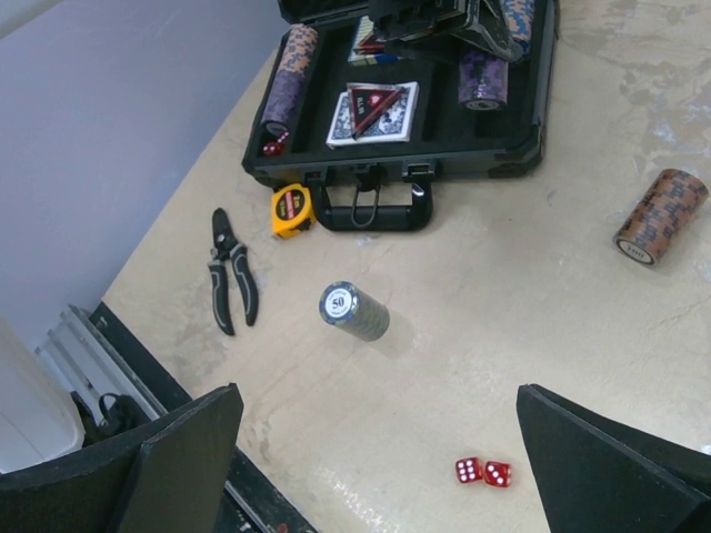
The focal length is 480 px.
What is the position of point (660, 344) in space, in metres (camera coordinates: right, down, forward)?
(0.233, 0.060, 0.350)

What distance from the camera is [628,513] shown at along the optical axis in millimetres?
78

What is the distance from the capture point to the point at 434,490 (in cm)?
39.1

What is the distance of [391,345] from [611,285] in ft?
0.66

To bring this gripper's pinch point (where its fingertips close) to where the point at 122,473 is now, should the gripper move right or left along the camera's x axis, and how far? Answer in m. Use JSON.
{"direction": "left", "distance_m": 0.045}

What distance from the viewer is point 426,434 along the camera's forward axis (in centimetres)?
41.1

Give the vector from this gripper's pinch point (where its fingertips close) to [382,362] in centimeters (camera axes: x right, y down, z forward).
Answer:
(1.9, 5.3, 31.0)

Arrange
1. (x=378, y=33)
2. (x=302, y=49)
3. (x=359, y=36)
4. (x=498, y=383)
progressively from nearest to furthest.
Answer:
(x=378, y=33) → (x=498, y=383) → (x=359, y=36) → (x=302, y=49)

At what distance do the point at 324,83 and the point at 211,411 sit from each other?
0.53 metres

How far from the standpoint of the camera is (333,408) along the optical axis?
0.46m

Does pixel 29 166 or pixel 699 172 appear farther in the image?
pixel 29 166

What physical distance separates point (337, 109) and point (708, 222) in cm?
36.2

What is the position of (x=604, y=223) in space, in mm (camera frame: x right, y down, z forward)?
(216, -37, 402)

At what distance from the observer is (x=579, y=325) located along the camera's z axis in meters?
0.38

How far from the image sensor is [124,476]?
0.08m

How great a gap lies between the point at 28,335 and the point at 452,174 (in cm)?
60.9

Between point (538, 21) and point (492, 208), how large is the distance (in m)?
0.18

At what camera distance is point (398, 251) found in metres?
0.49

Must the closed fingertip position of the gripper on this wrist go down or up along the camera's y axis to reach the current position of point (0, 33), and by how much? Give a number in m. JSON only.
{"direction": "up", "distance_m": 0.140}

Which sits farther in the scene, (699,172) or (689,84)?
(689,84)

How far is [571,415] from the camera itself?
0.10 m

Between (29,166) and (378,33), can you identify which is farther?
(29,166)

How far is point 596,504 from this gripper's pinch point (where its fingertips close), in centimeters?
6.9

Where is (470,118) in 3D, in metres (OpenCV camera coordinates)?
(0.108, -0.138, 0.445)

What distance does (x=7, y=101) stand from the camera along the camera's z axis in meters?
0.55

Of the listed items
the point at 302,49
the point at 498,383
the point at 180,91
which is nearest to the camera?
the point at 498,383

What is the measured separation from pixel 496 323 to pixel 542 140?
0.573ft
